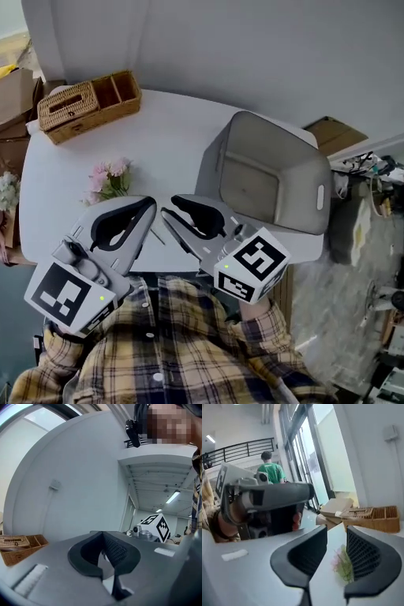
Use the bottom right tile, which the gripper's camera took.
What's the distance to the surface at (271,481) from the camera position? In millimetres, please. 1765 mm.
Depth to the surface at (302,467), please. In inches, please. 95.4 in.
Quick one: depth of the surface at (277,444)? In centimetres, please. 367.7 cm.
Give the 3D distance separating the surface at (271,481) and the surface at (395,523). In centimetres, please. 185.3 cm.
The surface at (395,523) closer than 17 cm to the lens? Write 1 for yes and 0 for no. 0
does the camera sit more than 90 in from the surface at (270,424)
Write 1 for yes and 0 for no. 1
